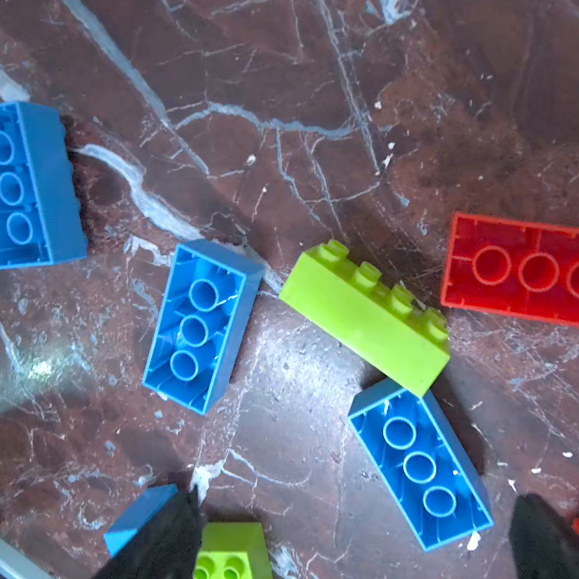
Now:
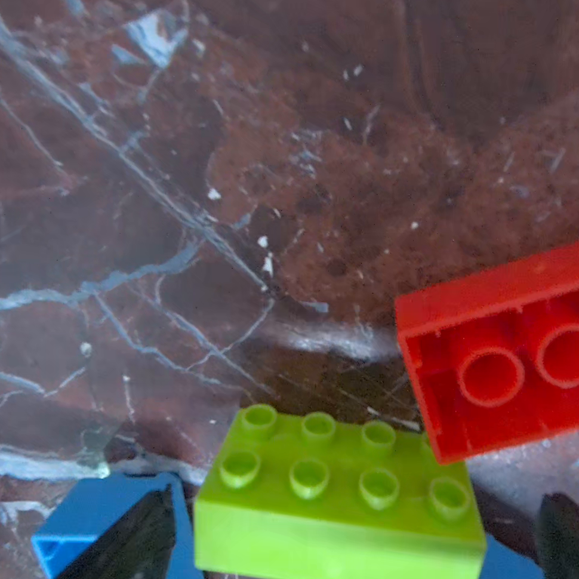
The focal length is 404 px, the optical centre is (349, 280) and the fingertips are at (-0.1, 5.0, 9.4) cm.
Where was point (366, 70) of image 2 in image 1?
[493, 79]
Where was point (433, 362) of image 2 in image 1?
[465, 239]
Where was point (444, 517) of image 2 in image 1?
[433, 336]
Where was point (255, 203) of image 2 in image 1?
[398, 121]
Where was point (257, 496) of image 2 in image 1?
[336, 270]
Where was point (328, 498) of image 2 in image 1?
[375, 291]
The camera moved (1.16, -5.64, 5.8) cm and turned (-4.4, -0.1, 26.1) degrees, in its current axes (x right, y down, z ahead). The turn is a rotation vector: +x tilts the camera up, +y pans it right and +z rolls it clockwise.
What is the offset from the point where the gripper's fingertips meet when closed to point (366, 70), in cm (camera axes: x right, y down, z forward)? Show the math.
In image 1: (493, 79)
Lens distortion: small, but non-square pixels can throw off triangulation
Estimated depth ≈ 8.7 cm
Right of the camera ≈ 0.4 cm
Down from the camera ≈ -4.3 cm
Offset = (right, down, depth) - fingertips = (0.4, -4.3, 8.7) - (-0.1, 5.0, 9.4) = (0.5, -9.3, -0.7) cm
Between the fingers? no
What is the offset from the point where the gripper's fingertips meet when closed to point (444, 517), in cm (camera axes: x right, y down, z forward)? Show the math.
In image 1: (433, 336)
Lens distortion: small
With the camera's turn undone = (433, 336) rotated by (4.4, 0.1, -26.1) degrees = (442, 263)
Shift in y = 263 - 517 = -254 px
Pixels from centre = 263 - 280 = -17 px
Depth = (focal length × move down - pixels from centre × move ahead) / shift = (404 × (-5.64) - (-17) × 5.8) / (-254) = (-2278.56 - (-98.6)) / (-254) = -2179.96 / (-254) = 8.6 cm
Right of the camera ≈ 2.0 cm
Down from the camera ≈ 4.7 cm
Offset = (right, down, depth) - fingertips = (2.0, 4.7, 8.6) - (-0.1, 5.0, 9.4) = (2.1, -0.3, -0.8) cm
Between the fingers? maybe
